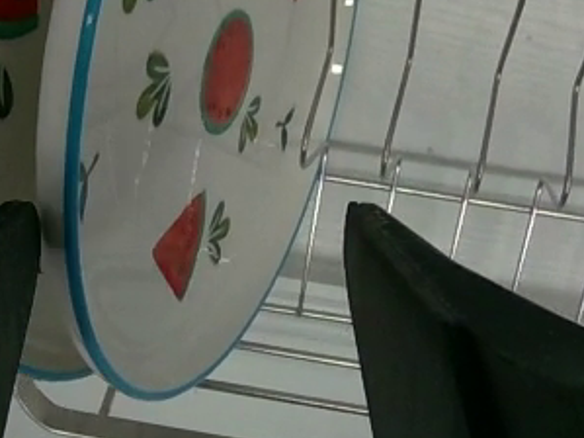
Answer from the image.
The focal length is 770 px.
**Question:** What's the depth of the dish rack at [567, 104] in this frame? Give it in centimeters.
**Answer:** Looks like 34.0cm.

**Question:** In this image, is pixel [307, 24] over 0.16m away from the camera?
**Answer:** yes

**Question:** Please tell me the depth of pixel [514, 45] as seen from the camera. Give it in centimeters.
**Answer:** The depth is 33.2cm.

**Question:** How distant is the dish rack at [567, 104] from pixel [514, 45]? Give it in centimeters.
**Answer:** approx 3.5cm

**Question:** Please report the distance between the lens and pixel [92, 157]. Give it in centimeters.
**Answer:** Around 16.2cm.

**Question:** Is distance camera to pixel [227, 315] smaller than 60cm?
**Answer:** yes

